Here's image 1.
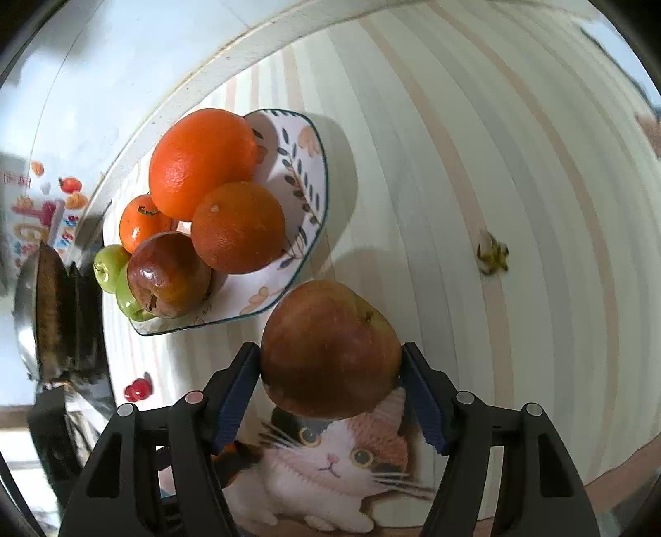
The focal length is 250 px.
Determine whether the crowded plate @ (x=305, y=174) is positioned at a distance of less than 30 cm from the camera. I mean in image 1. yes
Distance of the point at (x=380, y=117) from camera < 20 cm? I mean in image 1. yes
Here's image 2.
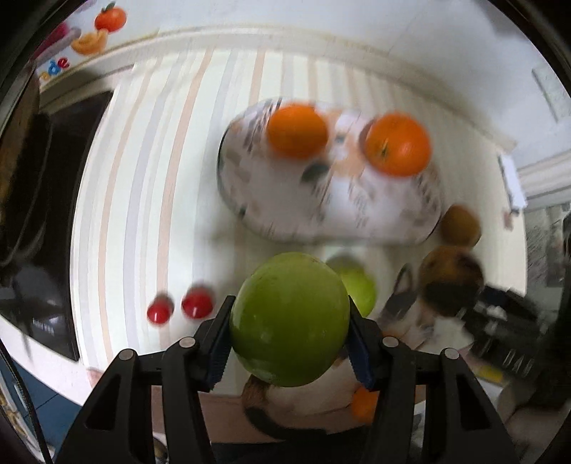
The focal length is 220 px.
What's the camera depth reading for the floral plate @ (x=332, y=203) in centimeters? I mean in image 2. It's 21.1 cm away.
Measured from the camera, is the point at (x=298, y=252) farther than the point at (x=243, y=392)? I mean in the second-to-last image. yes
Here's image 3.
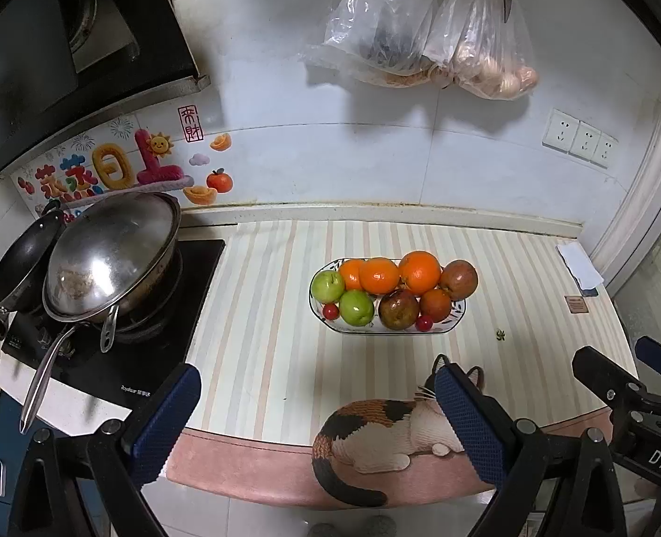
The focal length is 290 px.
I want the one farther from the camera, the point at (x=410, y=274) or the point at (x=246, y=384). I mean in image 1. The farther one is the point at (x=410, y=274).
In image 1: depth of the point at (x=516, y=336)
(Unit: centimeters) It's about 10.8 cm away.
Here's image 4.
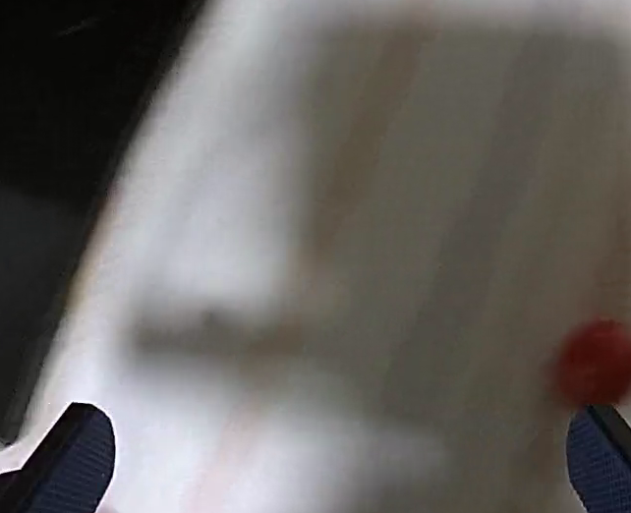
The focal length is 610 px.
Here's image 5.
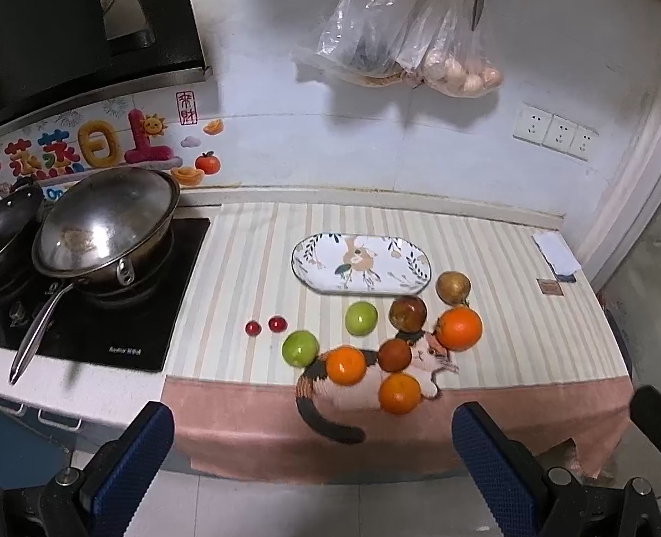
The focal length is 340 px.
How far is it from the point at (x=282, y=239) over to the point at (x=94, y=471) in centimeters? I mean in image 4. Looks like 9.4 cm.
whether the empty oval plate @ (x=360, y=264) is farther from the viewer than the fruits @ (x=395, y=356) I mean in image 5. yes
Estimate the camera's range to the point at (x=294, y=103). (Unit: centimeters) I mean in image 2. The camera is 16.5 cm from the point at (x=294, y=103).
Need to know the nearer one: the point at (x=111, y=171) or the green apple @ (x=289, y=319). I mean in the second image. I'd say the green apple @ (x=289, y=319).
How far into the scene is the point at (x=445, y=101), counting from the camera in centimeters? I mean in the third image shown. Close to 43.4 cm.
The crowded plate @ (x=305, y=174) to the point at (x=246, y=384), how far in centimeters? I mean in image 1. Approximately 12.5 cm.
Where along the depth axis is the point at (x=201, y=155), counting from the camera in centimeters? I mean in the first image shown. 12.2 cm, roughly.
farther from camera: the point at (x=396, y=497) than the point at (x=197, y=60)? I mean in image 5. yes
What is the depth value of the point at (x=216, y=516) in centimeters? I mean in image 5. Maybe 90.4 cm.
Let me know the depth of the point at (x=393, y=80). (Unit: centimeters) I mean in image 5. It's 57.0 cm away.
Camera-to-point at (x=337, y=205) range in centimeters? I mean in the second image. It's roughly 21.2 cm from the lens.
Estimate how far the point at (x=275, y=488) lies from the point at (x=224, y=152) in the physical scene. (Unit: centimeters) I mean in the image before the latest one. It's about 10.4 cm.
